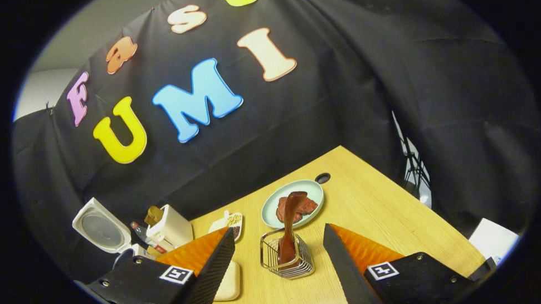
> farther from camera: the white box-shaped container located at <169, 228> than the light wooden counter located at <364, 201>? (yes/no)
yes
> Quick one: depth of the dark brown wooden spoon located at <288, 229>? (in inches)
about 10.6in
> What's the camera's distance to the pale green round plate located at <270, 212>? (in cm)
about 52.5cm
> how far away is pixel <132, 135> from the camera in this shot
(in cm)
about 63.4cm
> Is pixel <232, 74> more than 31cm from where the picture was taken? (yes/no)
yes
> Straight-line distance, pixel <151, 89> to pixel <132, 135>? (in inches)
about 9.8in
